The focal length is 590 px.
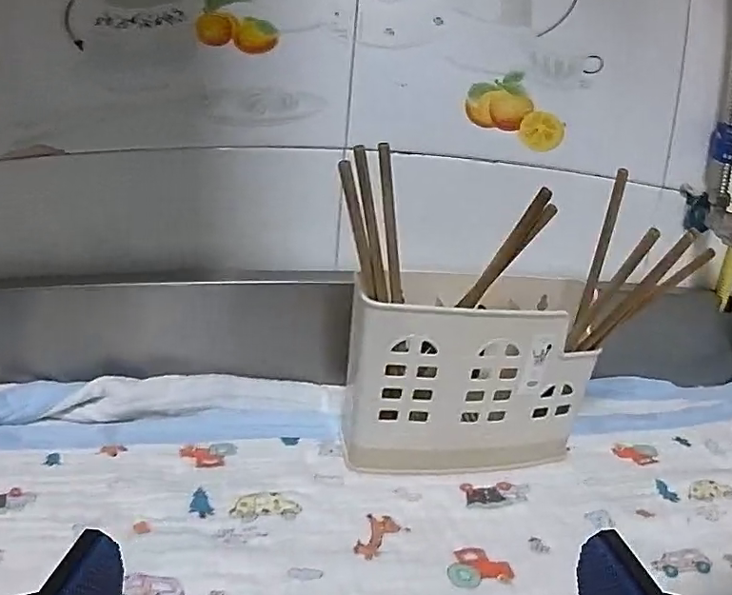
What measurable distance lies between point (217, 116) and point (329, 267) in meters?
0.165

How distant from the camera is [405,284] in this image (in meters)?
0.440

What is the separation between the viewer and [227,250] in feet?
1.624

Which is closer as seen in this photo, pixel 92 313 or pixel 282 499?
pixel 282 499

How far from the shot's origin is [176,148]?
45.3cm

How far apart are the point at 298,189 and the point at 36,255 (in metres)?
0.238

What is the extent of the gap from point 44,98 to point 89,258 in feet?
0.480

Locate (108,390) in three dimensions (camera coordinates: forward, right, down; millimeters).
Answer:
(459, -219, 75)

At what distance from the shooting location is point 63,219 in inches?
17.81

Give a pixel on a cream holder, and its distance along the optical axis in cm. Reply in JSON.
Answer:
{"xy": [462, 388], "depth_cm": 41.9}

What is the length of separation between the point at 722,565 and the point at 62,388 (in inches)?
22.23

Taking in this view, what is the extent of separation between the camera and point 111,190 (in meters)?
0.454

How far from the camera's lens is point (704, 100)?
524 mm

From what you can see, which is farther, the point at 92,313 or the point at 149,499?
the point at 92,313

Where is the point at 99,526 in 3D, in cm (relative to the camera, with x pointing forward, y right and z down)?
(35.0, -18.4, 15.3)

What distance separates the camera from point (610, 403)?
0.570 meters

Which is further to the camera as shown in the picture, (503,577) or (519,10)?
(519,10)

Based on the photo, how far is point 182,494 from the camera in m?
0.393
